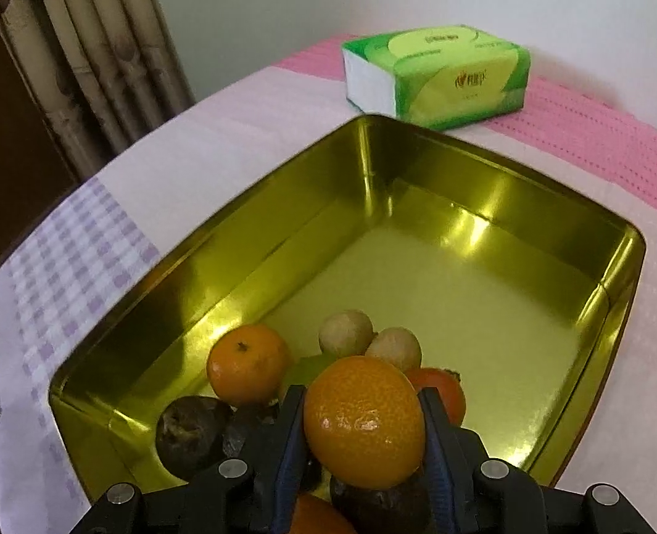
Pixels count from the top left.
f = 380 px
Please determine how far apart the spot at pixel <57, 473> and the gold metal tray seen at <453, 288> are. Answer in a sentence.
distance from the spot at pixel <57, 473> to the gold metal tray seen at <453, 288> is roughly 24.9 centimeters
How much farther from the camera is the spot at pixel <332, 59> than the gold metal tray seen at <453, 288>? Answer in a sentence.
The additional distance from the camera to the spot at pixel <332, 59>, beyond the gold metal tray seen at <453, 288>, is 23.6 centimeters.
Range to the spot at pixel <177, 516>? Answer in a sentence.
Measured from the camera, the spot at pixel <177, 516> is 6.5 centimeters away.
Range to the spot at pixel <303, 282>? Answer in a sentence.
The z-distance from the camera to the spot at pixel <303, 282> is 20.5 centimeters.
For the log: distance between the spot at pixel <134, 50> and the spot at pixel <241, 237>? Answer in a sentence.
The actual distance between the spot at pixel <134, 50> and the spot at pixel <241, 237> is close to 100.2 centimeters.
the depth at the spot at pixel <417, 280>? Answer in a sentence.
The distance between the camera and the spot at pixel <417, 280> comes out to 19.3 centimeters.
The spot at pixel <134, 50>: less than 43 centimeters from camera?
no
